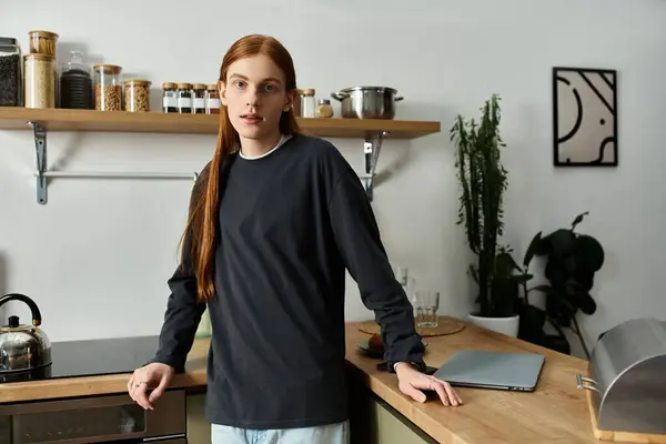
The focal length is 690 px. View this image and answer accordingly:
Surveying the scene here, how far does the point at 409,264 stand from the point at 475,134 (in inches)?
20.2

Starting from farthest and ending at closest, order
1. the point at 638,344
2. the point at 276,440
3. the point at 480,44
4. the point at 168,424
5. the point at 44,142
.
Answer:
the point at 480,44, the point at 44,142, the point at 168,424, the point at 276,440, the point at 638,344

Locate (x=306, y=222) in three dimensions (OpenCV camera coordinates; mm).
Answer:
(-53, 1, 1392)

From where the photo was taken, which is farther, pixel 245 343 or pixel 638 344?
pixel 245 343

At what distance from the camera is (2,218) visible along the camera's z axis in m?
2.06

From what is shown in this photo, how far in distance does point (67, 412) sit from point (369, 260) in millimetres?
795

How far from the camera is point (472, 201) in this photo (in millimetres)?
2326

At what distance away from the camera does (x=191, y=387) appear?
1.65 m

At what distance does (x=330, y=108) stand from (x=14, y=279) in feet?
3.57

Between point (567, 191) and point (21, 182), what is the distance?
6.20ft

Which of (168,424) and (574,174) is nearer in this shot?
(168,424)

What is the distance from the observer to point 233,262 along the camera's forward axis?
1.41 m

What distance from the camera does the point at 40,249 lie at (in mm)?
2090

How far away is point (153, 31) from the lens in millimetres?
2176

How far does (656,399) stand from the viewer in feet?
3.38

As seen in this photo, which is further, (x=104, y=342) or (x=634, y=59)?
(x=634, y=59)

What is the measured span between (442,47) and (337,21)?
0.39 metres

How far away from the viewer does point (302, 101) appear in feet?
7.06

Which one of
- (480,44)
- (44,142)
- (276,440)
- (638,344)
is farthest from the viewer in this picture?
(480,44)

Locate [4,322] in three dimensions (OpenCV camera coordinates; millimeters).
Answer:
(-984, 301, 2061)

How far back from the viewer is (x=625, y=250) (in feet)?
8.72

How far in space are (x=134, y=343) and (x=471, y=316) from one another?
1110mm

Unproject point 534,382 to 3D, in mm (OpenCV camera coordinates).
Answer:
(401, 319, 1365)
